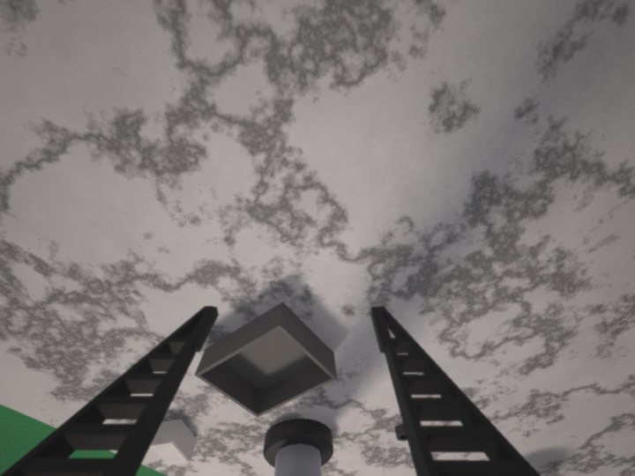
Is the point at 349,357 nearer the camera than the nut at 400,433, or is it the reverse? the point at 349,357
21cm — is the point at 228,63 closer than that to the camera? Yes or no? yes
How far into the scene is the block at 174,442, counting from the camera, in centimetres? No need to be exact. 29cm
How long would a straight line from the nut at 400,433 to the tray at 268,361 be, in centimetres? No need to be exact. 21cm
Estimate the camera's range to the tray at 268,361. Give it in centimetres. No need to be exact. 27cm
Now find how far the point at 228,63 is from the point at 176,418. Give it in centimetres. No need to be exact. 38cm
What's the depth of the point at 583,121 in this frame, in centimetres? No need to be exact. 18cm
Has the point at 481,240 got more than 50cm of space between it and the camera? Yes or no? no
